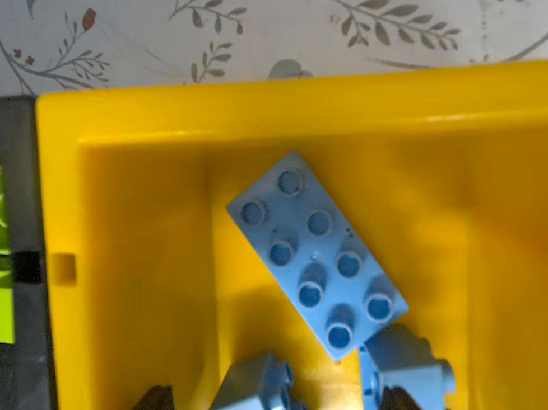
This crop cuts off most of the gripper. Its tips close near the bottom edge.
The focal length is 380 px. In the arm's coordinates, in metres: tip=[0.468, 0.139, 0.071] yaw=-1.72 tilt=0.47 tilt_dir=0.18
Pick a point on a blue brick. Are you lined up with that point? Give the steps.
Blue brick: pixel (328, 274)
Spot straight below the gripper: (305, 328)
Error right in the picture ~ 0.009 m
Error up in the picture ~ 0.025 m
Picture right, in the arm's axes = (cos(yaw), sin(yaw)) = (cos(-1.72), sin(-1.72)) = (-0.149, -0.989)
Picture up, in the arm's axes = (-sin(yaw), cos(yaw)) = (0.989, -0.149)
Move = error right * picture right + error up * picture up = 0.009 * (-0.149, -0.989) + 0.025 * (0.989, -0.149) = (0.023, -0.013) m
New position = tip + move = (0.468, 0.139) + (0.023, -0.013) = (0.491, 0.126) m
Length of the move = sqrt(0.023**2 + (-0.013)**2) = 0.026 m
Lined up (within 0.02 m)? 0.026 >= 0.02, so no
